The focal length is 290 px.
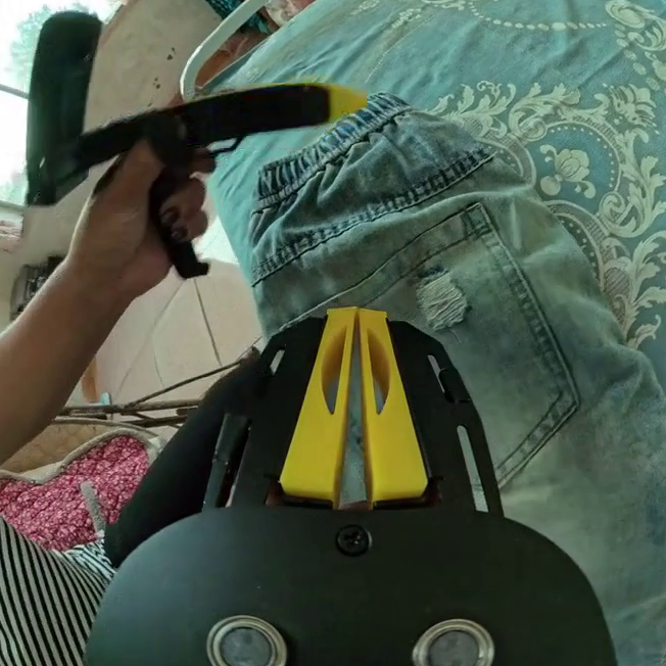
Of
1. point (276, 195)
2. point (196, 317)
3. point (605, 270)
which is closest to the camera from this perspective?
point (605, 270)

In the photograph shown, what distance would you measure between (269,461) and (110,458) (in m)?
0.898

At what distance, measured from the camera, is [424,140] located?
0.190 meters

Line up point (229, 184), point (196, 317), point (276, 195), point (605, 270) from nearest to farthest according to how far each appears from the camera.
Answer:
point (605, 270)
point (276, 195)
point (229, 184)
point (196, 317)

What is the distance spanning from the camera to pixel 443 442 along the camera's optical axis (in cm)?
6.8

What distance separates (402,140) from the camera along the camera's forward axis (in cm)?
19.7

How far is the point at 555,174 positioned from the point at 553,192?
0.020 m

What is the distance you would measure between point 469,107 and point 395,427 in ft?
1.081

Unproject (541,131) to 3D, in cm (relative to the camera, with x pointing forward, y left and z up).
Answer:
(18.8, -20.1, 19.4)

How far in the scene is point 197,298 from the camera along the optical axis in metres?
1.511

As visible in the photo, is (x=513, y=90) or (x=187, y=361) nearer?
(x=513, y=90)

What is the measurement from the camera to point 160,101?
72.19 inches

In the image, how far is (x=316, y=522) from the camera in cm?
4.9

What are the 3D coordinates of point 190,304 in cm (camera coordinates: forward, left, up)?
(155.4, 83.1, 15.5)

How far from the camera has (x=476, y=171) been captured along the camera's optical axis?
177 millimetres

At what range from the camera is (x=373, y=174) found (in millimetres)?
209

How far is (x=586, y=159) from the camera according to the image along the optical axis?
0.167 meters

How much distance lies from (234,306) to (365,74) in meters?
1.174

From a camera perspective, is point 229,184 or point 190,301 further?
point 190,301

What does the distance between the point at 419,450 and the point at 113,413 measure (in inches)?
47.36

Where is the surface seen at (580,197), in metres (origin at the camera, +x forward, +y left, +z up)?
(0.174, -0.216, 0.116)

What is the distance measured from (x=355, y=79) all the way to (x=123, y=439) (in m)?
1.020

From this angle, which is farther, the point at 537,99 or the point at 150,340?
the point at 150,340
